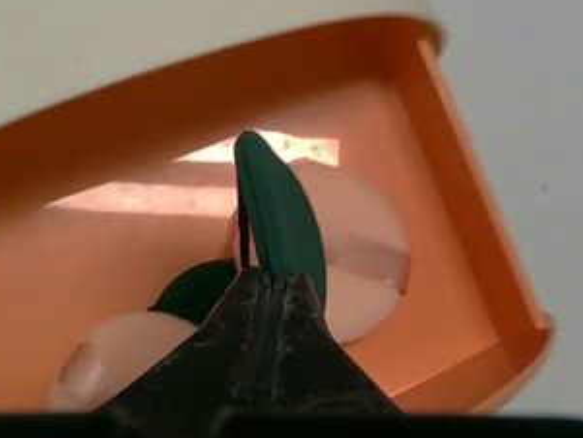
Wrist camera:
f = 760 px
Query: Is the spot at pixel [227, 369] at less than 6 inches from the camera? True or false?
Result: True
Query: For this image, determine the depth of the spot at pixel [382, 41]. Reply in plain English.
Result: It's 10.3 inches away.
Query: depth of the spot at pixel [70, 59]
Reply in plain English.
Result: About 6.8 inches from the camera.
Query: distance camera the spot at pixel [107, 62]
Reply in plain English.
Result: Roughly 6.9 inches from the viewpoint.
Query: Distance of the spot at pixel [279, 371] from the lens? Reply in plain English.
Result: Around 3.7 inches.
